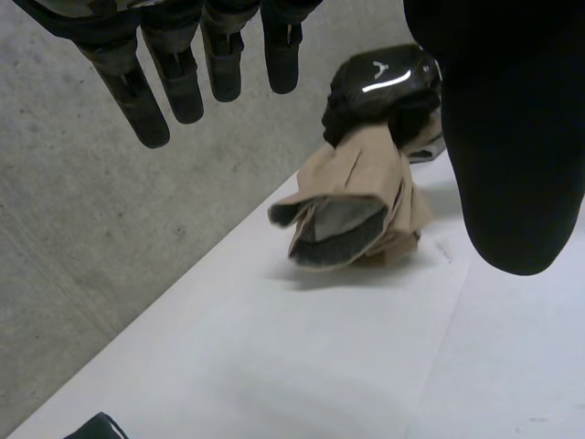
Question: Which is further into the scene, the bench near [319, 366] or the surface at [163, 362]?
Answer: The surface at [163, 362]

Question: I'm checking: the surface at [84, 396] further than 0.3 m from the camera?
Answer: Yep

